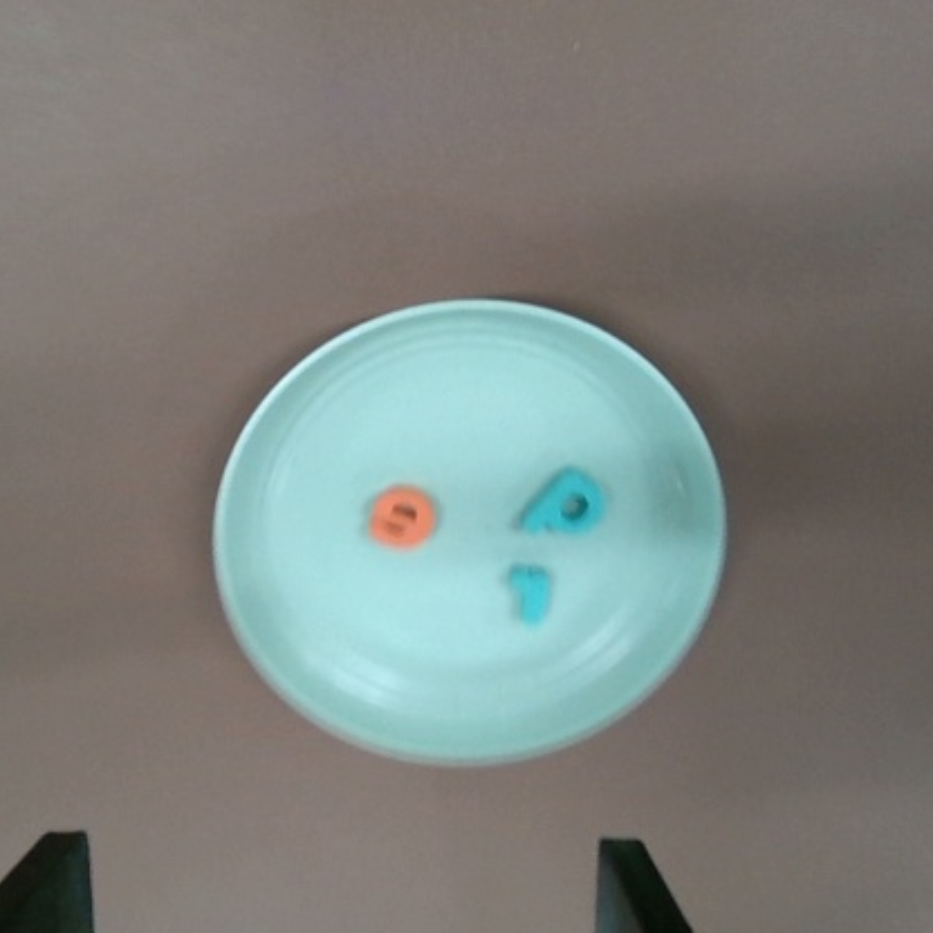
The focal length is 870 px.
In the plane at right angles to the fingers, the tool must move to align with the round pale mint-green plate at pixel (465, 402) by 0.034 meters right and 0.093 meters up.
Looking down the gripper's axis, the fingertips are behind the round pale mint-green plate by 0.184 meters.
